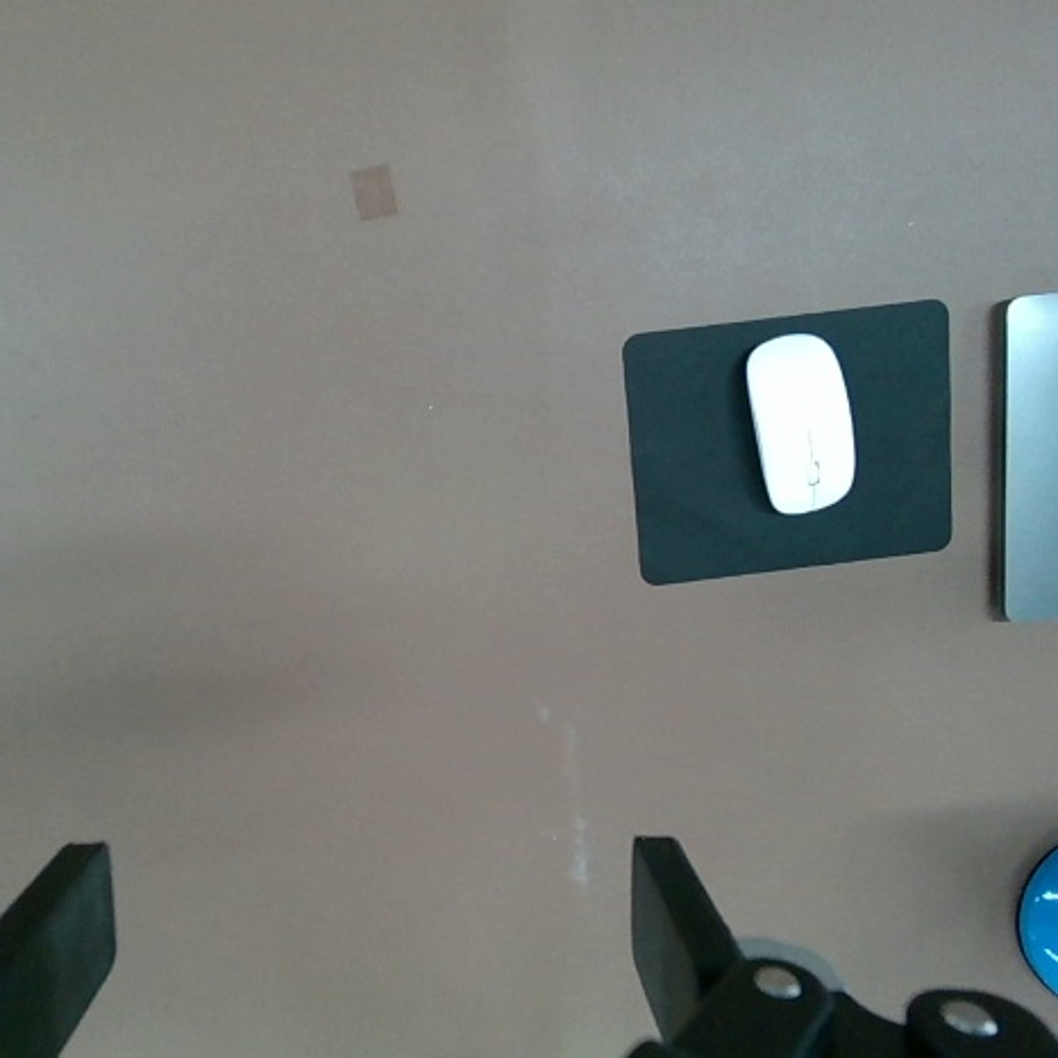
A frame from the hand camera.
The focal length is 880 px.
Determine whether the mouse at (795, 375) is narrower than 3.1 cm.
No.

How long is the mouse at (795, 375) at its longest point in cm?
About 11.1 cm.

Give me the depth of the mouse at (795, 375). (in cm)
About 53.7 cm.

